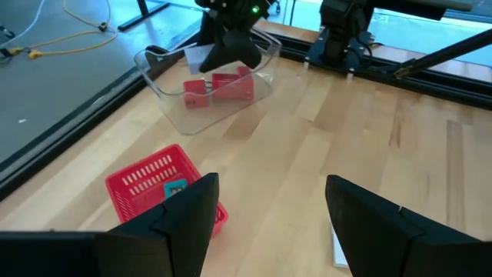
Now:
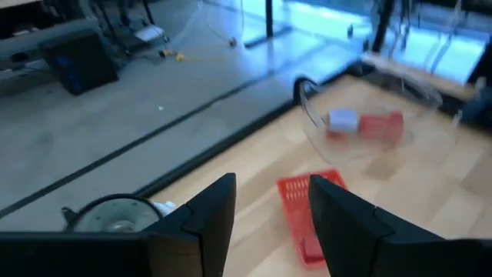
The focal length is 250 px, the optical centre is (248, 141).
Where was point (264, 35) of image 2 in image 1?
[139, 14]
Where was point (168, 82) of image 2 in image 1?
[26, 87]
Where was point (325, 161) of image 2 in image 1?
[183, 134]
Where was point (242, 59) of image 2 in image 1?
[118, 44]
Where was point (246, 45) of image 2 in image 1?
[120, 28]
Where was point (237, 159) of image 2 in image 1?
[74, 161]
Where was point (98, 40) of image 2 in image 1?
out of view
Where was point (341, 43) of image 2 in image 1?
hidden
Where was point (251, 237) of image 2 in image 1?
hidden
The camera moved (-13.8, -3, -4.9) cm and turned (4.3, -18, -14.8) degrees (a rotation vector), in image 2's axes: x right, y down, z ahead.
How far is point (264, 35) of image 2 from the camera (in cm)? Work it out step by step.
Match in image 1: (139, 14)
Lens distortion: small
Without the rotation = (139, 14) rotated by (-4.3, 18, 14.8) degrees = (255, 32)
Shift in x = 255 - 264 = -9 px, too small to triangulate
Depth by eye ~ 325.7 cm
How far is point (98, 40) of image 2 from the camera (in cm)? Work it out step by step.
Match in image 1: out of view, so can't triangulate
Depth by eye ~ 240.5 cm
